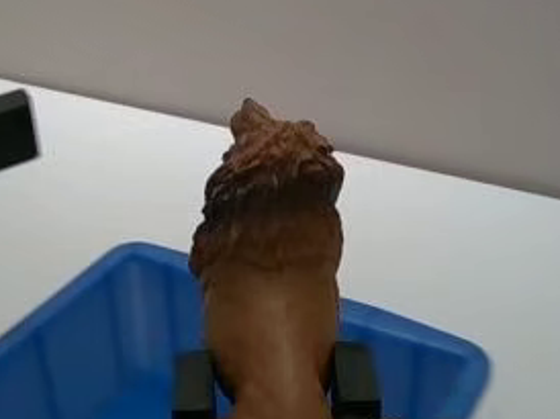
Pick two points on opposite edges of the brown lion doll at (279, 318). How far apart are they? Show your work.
True span ≈ 2.8 cm
Edge pixels: (205, 316), (337, 321)
Span in the image = √((337 - 205)² + (321 - 316)²) = 132 px
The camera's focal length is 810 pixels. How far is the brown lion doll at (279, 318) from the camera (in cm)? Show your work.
Distance from the camera = focal length × true span / span in the image = 810 × 2.8 / 132 = 17.2 cm
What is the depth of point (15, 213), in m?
0.56
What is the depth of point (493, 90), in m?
0.55
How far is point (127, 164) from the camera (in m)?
0.61
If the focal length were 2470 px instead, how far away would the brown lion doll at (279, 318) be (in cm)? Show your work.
Distance from the camera = focal length × true span / span in the image = 2470 × 2.8 / 132 = 52.4 cm
